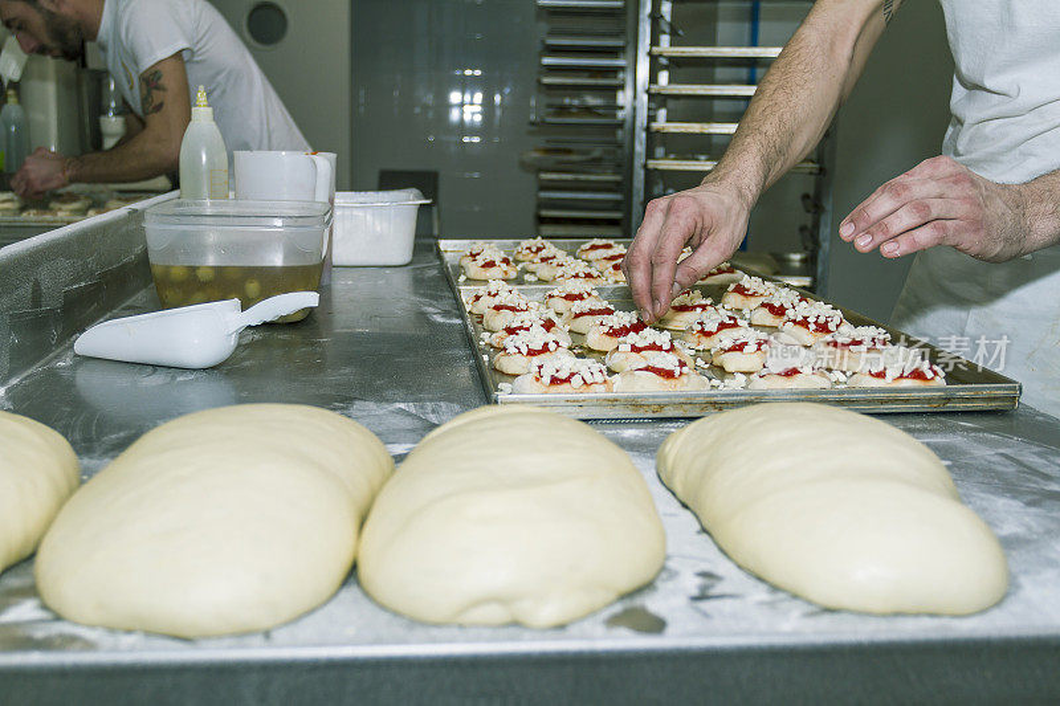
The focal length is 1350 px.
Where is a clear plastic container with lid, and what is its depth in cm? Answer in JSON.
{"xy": [235, 249], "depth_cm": 131.5}
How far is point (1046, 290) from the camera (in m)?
1.43
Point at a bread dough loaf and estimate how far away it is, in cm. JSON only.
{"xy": [216, 523], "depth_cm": 81.4}
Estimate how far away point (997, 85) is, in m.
1.45
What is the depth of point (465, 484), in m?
0.85
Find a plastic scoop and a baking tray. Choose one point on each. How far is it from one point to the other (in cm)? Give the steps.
Plastic scoop: at (186, 331), depth ≈ 118.0 cm
Baking tray: at (708, 402), depth ≈ 111.4 cm
Offset in the image plane ≈ 45.1 cm
Depth offset = 118.0 - 111.4 = 6.6 cm
Straight-line distance = √(offset in the image plane² + depth offset²) = √(45.1² + 6.6²) = 45.6 cm
